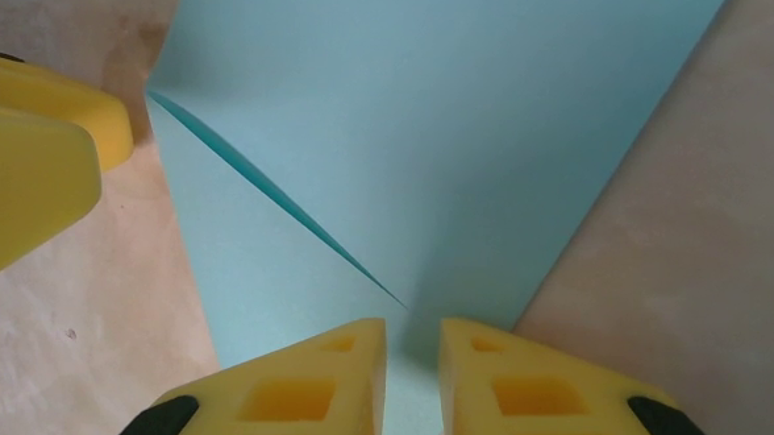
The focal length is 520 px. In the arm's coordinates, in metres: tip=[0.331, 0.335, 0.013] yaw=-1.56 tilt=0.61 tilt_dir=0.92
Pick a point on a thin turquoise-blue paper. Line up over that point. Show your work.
Thin turquoise-blue paper: at (436, 23)
Where the gripper would land: (428, 331)
Offset right in the image: about 0.003 m
Offset up in the image: about 0.057 m
Image right, in the arm's axes = (cos(yaw), sin(yaw)) = (cos(-1.56), sin(-1.56)) = (0.011, -1.000)
Image up, in the arm's axes = (-sin(yaw), cos(yaw)) = (1.000, 0.011)
Move = offset right * image right + offset up * image up = 0.003 * (0.011, -1.000) + 0.057 * (1.000, 0.011) = (0.057, -0.002) m
Goal = tip + move = (0.331, 0.335) + (0.057, -0.002) = (0.388, 0.333) m
Length of the move = sqrt(0.057^2 + (-0.002)^2) = 0.057 m
Lined up before moving (within 0.02 m)? 0.057 >= 0.02, so no
